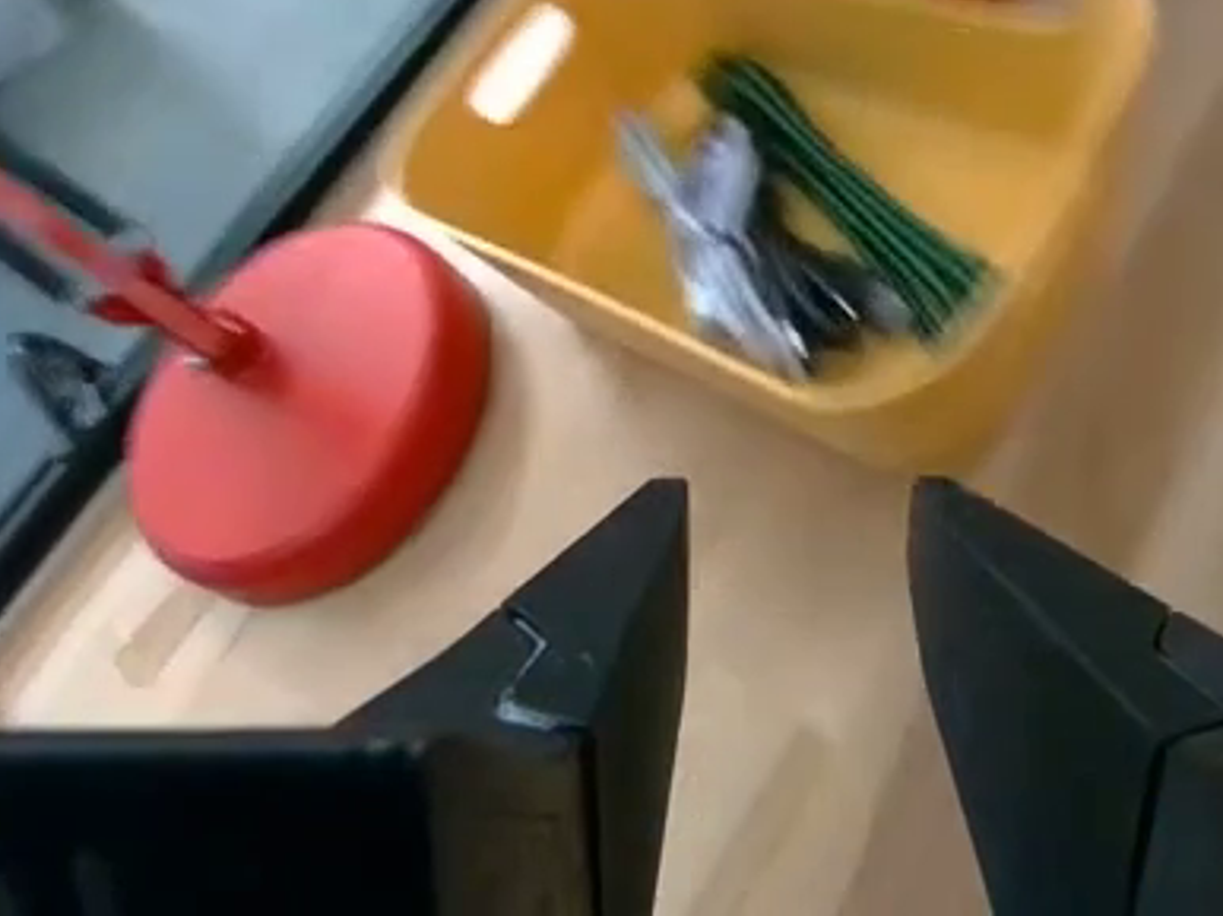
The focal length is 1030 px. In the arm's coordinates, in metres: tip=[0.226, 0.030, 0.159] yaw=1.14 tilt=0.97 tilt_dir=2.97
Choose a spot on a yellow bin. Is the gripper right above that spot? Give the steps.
Yellow bin: at (964, 93)
Going straight down, the gripper lands at: (1022, 799)
Offset right in the image ≈ 0.017 m (measured parallel to the ground, though from here the point appears left of the landing spot)
Offset up in the image ≈ 0.202 m
Image right, in the arm's axes = (cos(yaw), sin(yaw)) = (cos(1.14), sin(1.14)) = (0.418, 0.909)
Image up, in the arm's axes = (-sin(yaw), cos(yaw)) = (-0.909, 0.418)
Move = offset right × image right + offset up × image up = 0.017 × (0.418, 0.909) + 0.202 × (-0.909, 0.418) = (-0.177, 0.100) m
New position = tip + move = (0.226, 0.030) + (-0.177, 0.100) = (0.049, 0.130) m
Distance to move = √((-0.177)² + 0.100²) = 0.203 m
Lined up (within 0.02 m)? 0.203 ≥ 0.02, so no
